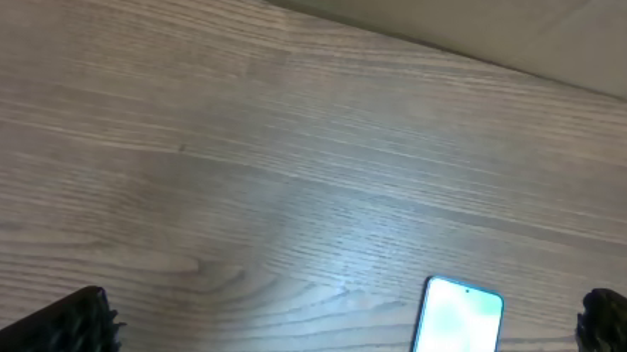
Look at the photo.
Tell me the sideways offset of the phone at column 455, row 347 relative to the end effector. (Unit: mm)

107mm to the right

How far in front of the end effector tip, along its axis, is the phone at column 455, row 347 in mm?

About 219mm

